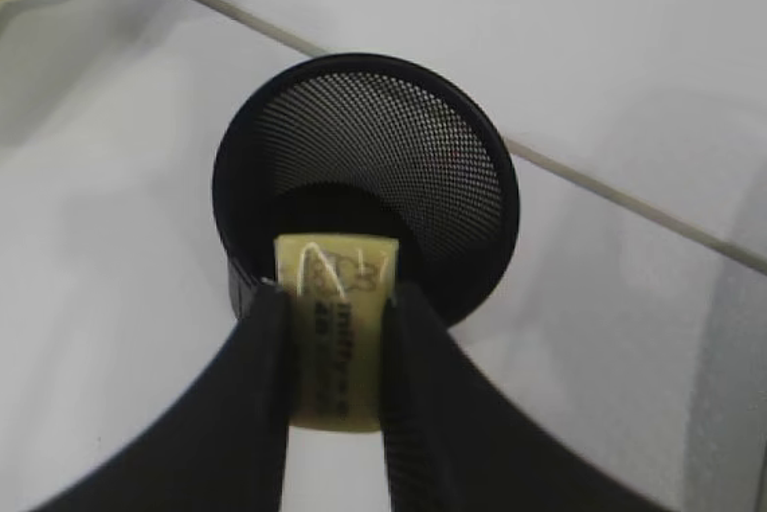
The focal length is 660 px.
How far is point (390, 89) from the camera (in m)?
0.201
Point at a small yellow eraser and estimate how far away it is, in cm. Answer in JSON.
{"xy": [339, 277], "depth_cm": 11.1}
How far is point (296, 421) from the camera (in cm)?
11.0
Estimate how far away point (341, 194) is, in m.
0.273
